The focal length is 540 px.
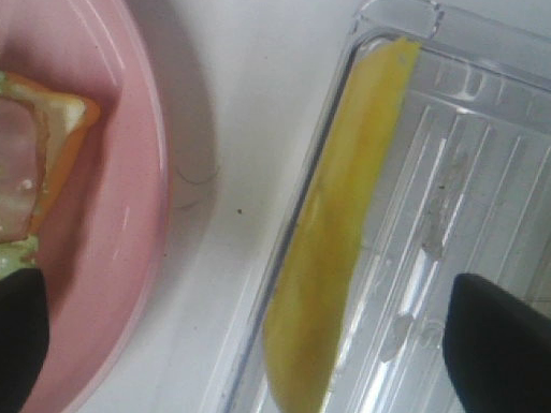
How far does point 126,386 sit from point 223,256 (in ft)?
0.20

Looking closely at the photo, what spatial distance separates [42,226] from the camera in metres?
0.17

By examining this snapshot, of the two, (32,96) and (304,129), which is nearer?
(32,96)

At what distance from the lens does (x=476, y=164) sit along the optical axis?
0.606 ft

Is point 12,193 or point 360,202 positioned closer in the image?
point 360,202

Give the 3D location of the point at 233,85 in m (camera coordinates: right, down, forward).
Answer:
(-0.014, -0.041, 0.180)

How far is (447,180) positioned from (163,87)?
0.10 meters

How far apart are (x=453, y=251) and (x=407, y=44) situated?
0.343ft

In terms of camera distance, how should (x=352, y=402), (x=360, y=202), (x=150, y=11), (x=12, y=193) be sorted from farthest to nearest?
(x=352, y=402) > (x=150, y=11) > (x=12, y=193) > (x=360, y=202)

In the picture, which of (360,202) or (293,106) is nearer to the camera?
(360,202)

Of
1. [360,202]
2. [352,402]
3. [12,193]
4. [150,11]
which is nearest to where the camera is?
[360,202]

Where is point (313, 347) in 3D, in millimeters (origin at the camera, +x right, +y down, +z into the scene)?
(7, 28, 108)

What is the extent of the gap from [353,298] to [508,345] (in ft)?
0.30

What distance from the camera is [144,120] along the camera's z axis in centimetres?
16.4

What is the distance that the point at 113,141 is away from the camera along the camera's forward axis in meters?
0.18

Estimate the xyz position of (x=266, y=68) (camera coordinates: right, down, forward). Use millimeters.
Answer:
(-3, -47, 179)

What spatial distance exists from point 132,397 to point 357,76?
0.14m

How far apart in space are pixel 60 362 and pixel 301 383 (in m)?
0.11

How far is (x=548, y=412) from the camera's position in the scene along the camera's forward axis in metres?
0.09

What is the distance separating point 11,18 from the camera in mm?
171

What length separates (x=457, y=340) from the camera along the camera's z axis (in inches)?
4.76

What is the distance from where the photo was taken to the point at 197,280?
0.630 feet

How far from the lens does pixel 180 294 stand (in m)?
0.19
